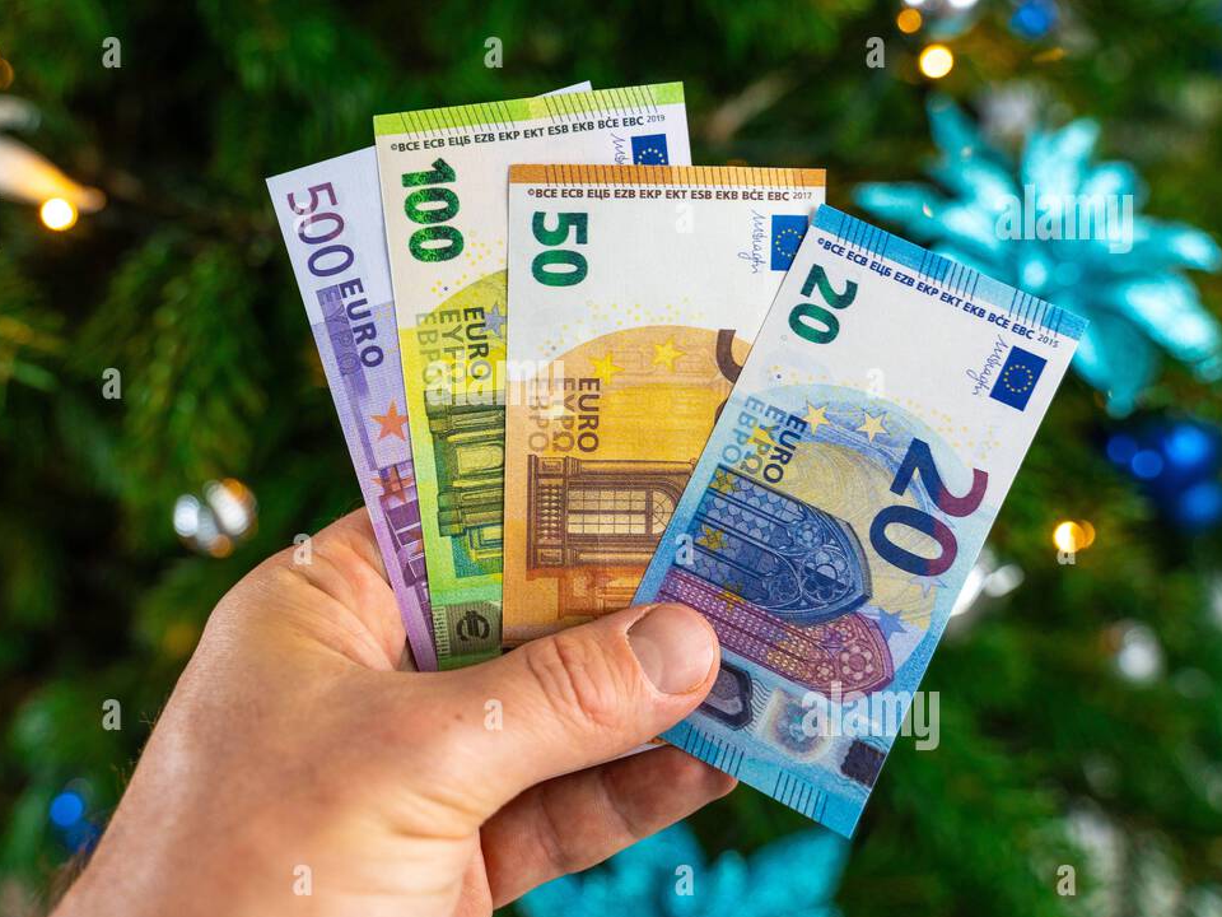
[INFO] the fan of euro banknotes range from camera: 30.6 centimetres
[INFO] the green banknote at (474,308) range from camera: 30.5 centimetres
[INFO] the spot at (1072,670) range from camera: 43.0 centimetres
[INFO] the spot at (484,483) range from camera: 30.8 centimetres
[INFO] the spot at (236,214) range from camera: 33.1 centimetres
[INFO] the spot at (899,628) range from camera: 30.3 centimetres
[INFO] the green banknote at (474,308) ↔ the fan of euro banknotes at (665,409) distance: 5.5 centimetres
